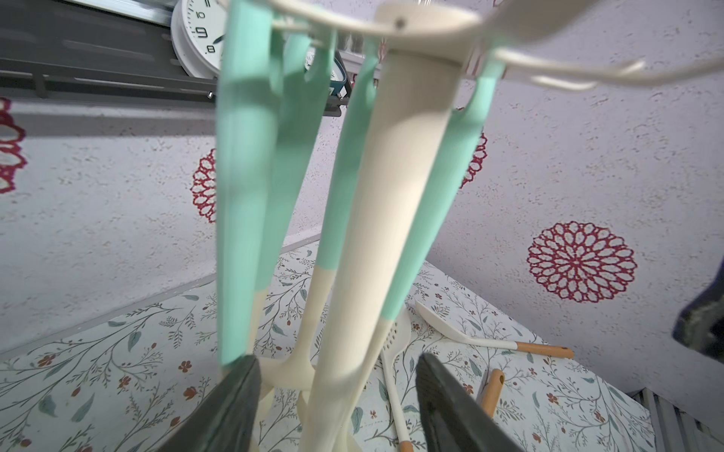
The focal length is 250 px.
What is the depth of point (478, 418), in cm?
6.7
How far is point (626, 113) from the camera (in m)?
0.448
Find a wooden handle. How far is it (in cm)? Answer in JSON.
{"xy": [562, 352], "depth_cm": 52.1}
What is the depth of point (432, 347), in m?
0.483
